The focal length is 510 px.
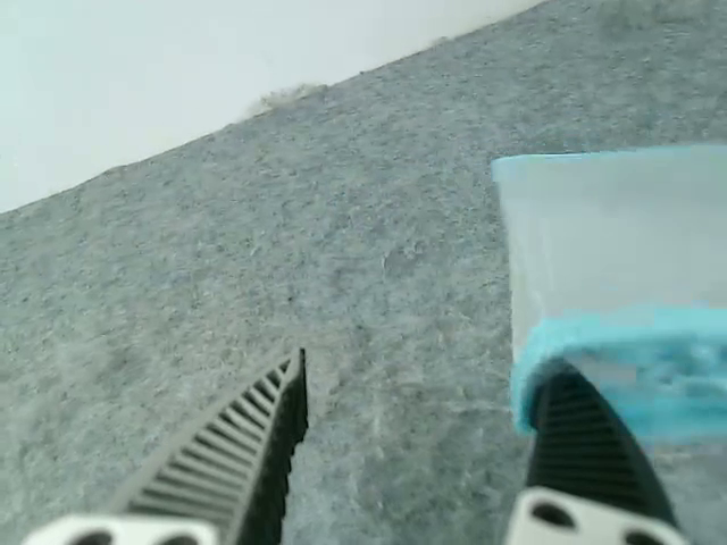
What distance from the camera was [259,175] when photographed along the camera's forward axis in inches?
14.10

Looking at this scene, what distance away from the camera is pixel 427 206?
0.292 metres

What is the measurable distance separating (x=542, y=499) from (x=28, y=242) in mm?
401

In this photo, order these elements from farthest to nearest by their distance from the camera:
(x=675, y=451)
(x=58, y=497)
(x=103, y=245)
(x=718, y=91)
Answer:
(x=103, y=245) → (x=718, y=91) → (x=58, y=497) → (x=675, y=451)

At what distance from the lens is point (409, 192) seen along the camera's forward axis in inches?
11.98

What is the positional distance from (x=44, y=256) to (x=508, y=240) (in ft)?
1.007

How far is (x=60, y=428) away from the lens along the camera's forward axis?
253 millimetres

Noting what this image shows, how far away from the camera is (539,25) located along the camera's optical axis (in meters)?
0.393

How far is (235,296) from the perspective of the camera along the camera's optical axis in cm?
28.2

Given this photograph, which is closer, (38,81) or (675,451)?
(675,451)

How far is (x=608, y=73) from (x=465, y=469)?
0.889 ft

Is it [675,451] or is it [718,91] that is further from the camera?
[718,91]

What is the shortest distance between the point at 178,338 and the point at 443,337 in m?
0.140

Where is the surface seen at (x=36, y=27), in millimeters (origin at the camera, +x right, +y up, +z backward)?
(-214, 163, -337)

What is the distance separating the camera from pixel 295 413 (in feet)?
0.378

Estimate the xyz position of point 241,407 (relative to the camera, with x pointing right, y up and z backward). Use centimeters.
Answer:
(-2.4, -2.7, -10.4)

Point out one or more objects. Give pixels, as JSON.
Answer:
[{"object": "pouch", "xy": [619, 251]}]

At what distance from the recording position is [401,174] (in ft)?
1.044
